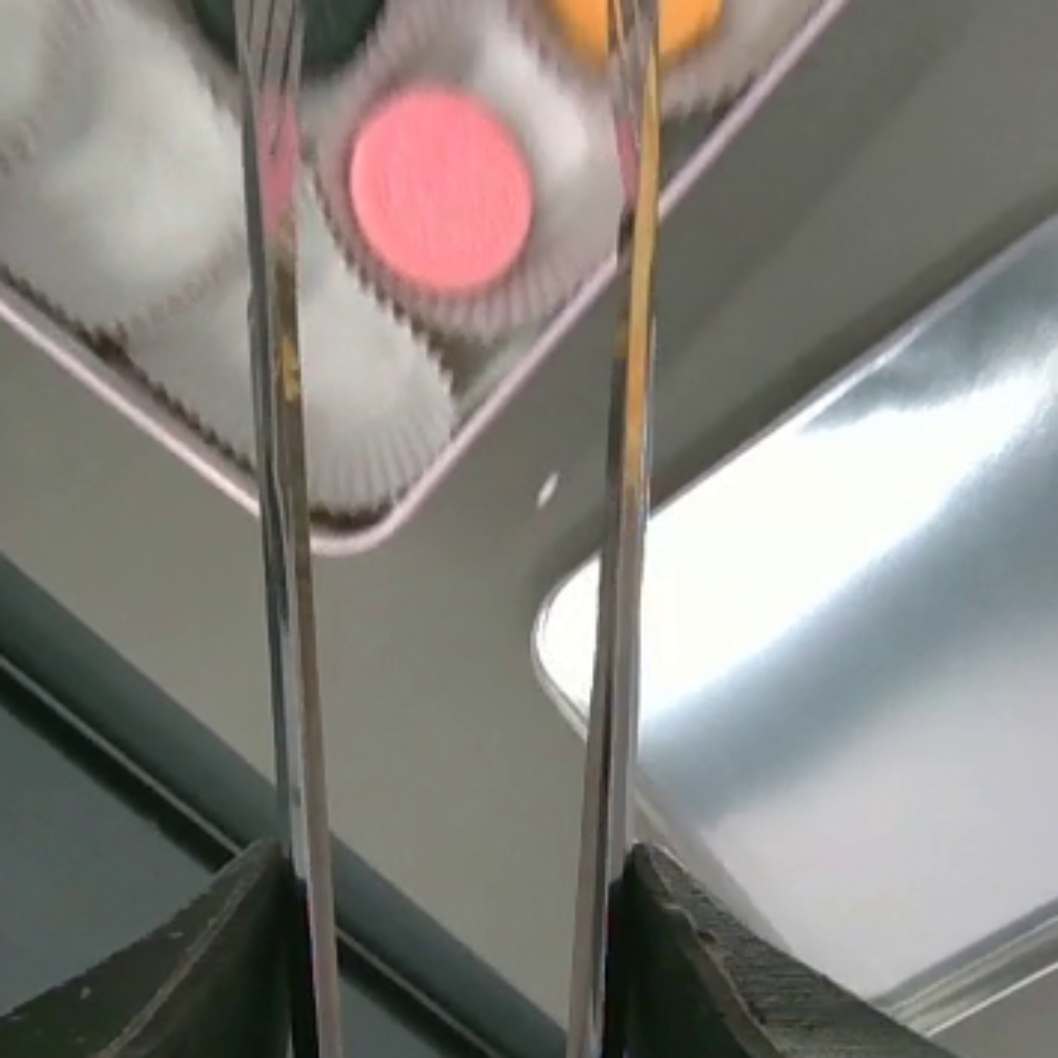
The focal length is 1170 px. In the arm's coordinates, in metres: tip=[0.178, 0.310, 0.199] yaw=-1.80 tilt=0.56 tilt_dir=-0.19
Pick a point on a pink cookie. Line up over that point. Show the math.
Pink cookie: pixel (436, 171)
Spot straight below the gripper: (481, 574)
Offset right in the image ≈ -0.011 m
Offset up in the image ≈ 0.098 m
Image right, in the arm's axes = (cos(yaw), sin(yaw)) = (cos(-1.80), sin(-1.80)) = (-0.227, -0.974)
Image up, in the arm's axes = (-sin(yaw), cos(yaw)) = (0.974, -0.227)
Move = offset right × image right + offset up × image up = -0.011 × (-0.227, -0.974) + 0.098 × (0.974, -0.227) = (0.098, -0.012) m
Target = tip + move = (0.178, 0.310) + (0.098, -0.012) = (0.276, 0.298) m
Distance to move = √(0.098² + (-0.012)²) = 0.099 m
Lined up before moving (within 0.02 m)? 0.099 ≥ 0.02, so no
